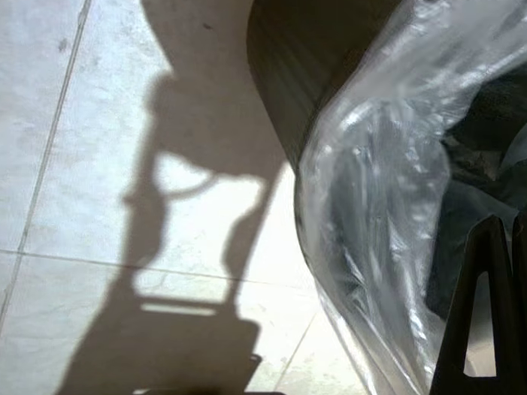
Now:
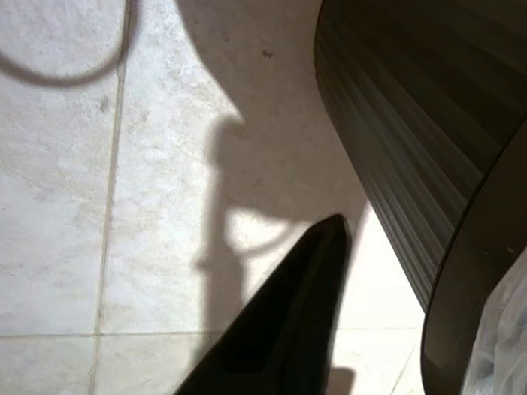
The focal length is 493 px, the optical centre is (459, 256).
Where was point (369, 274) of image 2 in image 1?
[277, 233]
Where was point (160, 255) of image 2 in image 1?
[92, 185]
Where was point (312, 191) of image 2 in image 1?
[235, 147]
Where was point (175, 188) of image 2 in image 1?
[114, 126]
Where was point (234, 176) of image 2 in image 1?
[167, 123]
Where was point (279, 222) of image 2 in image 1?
[203, 171]
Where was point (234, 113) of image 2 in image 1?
[173, 70]
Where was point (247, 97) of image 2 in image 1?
[186, 59]
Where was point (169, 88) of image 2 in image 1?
[121, 41]
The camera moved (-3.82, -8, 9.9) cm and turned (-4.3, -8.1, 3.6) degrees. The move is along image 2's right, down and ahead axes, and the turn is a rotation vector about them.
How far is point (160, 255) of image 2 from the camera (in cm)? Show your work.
In image 1: (92, 185)
Lens distortion: small
Without the rotation = (92, 185) rotated by (4.3, 8.1, -3.6) degrees = (183, 174)
Parallax in y = 174 - 255 = -81 px
Pixels from centre = 174 - 256 = -82 px
Depth = (focal length × move down - pixels from centre × move ahead) / parallax = (493 × (-8) - (-82) × 9.9) / (-81) = (-3944 - (-811.8)) / (-81) = -3132.2 / (-81) = 38.7 cm
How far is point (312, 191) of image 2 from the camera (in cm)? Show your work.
In image 1: (235, 147)
Lens distortion: small
Without the rotation = (235, 147) rotated by (4.3, 8.1, -3.6) degrees = (304, 126)
Parallax in y = 126 - 191 = -65 px
Pixels from centre = 126 - 256 = -130 px
Depth = (focal length × move down - pixels from centre × move ahead) / parallax = (493 × (-8) - (-130) × 9.9) / (-65) = (-3944 - (-1287)) / (-65) = -2657 / (-65) = 40.9 cm
